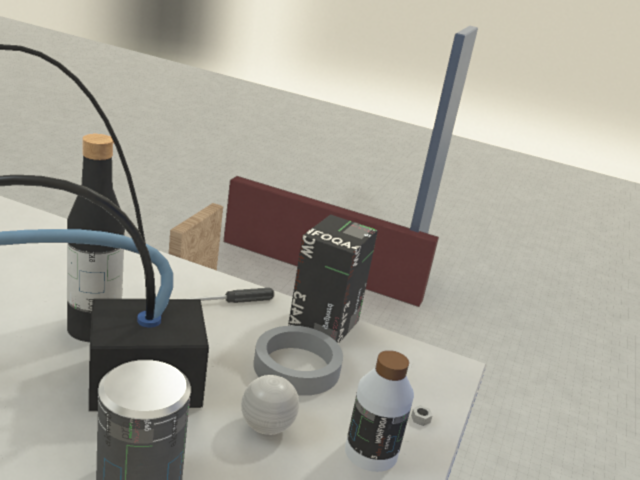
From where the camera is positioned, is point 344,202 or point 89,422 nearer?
point 89,422

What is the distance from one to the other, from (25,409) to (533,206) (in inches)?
147.37

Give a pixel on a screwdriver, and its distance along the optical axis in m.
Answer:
(242, 295), 0.936 m

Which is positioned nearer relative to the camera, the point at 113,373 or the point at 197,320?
the point at 113,373

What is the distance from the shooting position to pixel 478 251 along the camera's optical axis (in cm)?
347.1

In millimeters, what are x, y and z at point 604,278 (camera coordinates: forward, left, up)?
(3419, -1332, -180)

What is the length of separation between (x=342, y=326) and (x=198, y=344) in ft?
0.729

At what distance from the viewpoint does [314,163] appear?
4201 millimetres

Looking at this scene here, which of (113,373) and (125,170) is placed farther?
(125,170)

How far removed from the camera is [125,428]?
575 mm

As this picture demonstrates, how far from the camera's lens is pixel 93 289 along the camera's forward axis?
2.593 feet

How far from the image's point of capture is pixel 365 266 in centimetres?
89.1

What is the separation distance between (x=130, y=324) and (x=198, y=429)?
12.4cm

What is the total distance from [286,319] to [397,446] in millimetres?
269

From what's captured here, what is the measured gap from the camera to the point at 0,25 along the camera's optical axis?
596.0 cm

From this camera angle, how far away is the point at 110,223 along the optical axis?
76.8 centimetres

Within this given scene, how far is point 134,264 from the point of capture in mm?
989

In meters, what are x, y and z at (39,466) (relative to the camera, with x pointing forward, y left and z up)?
(0.649, 0.249, -0.201)
